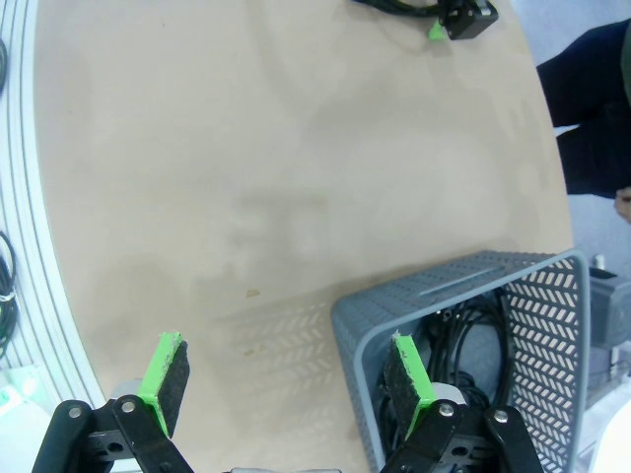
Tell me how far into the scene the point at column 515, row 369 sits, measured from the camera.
37.6 centimeters
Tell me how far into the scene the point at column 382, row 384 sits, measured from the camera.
34.9 centimeters
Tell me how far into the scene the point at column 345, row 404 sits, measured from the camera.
35.4 centimeters
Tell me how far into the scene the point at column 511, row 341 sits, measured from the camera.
37.1 centimeters
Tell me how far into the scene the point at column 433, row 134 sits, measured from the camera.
35.0 centimeters
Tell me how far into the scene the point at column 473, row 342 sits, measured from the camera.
36.9 centimeters
